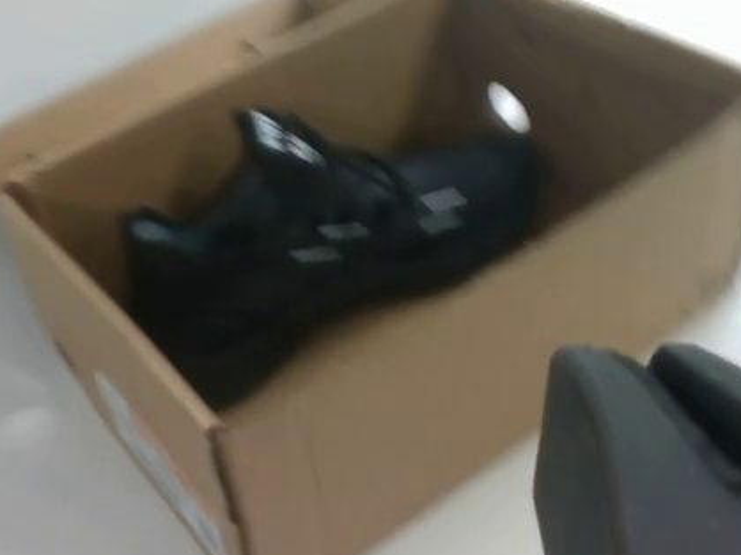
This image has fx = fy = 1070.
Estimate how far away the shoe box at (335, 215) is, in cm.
54.9
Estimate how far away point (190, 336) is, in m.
0.540
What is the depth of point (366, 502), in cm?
44.7
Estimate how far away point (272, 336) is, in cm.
55.0
